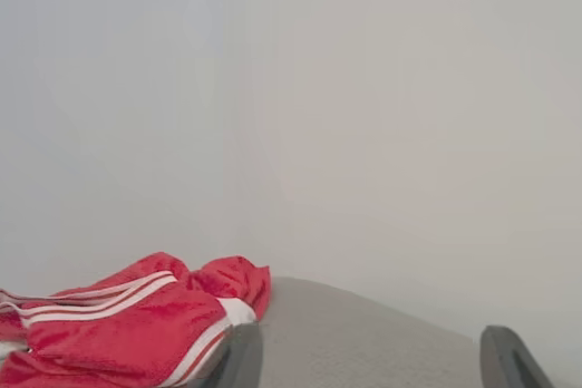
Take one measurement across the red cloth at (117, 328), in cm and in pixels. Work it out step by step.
True size ≈ 21.1 cm
Opposite edges: (19, 347), (269, 299)
Apparent size = √((269 − 19)² + (347 − 299)²) = 255 px
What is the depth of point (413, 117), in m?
0.649
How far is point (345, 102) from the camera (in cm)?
70.7
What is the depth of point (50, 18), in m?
0.773
